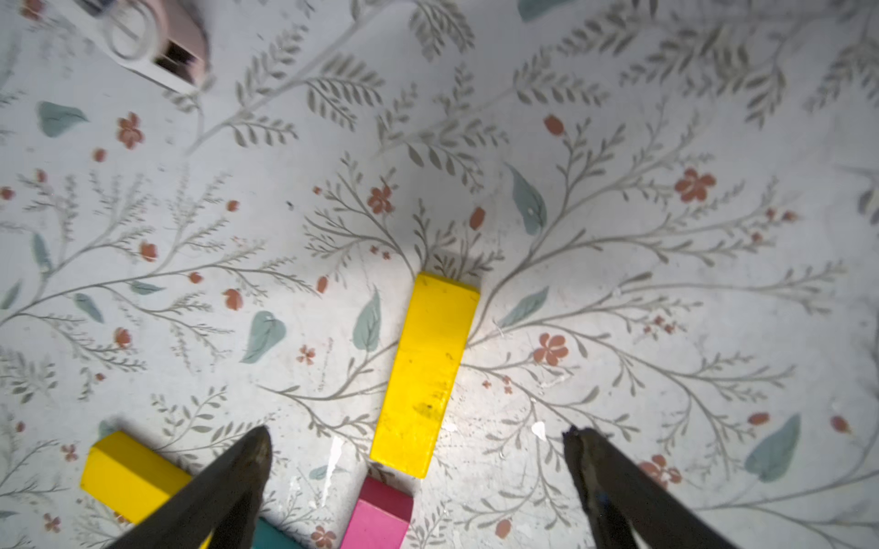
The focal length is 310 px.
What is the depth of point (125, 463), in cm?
17.2
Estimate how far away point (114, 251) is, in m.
0.17
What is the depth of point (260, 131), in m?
0.15
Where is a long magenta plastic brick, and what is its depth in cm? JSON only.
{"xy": [382, 509], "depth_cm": 15.3}
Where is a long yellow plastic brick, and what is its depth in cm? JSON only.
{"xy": [444, 302], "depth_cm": 13.7}
